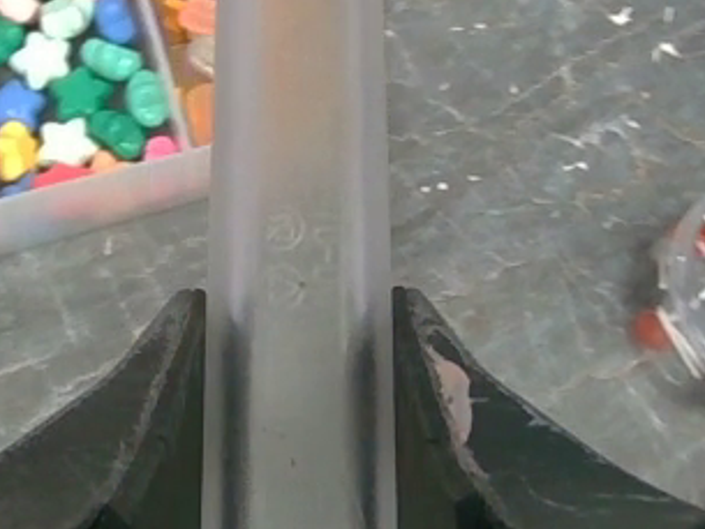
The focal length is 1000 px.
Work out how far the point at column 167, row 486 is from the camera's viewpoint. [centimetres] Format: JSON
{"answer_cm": 8.9}

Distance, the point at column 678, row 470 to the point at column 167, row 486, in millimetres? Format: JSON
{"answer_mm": 340}

